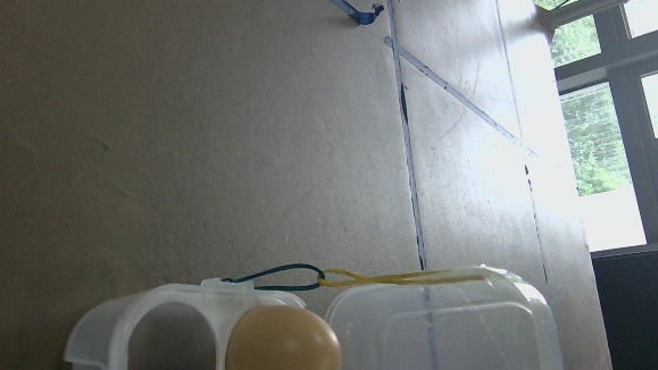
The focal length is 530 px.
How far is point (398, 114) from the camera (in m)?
0.46
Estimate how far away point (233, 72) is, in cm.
29.2
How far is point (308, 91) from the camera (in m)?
0.35
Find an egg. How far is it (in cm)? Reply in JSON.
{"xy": [282, 351], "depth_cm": 20.0}
